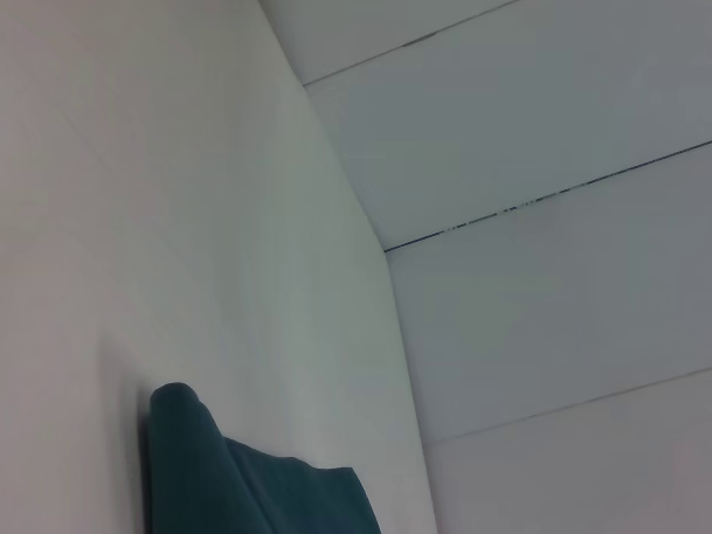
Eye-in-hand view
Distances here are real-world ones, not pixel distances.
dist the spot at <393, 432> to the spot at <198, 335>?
485mm or so.
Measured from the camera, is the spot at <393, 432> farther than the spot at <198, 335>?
yes
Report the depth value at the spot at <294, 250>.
Close to 670mm.
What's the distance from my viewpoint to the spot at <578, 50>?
I'd say 995mm.
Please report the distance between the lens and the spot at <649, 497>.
Depth: 878mm.
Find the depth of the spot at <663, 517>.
The depth is 861mm.
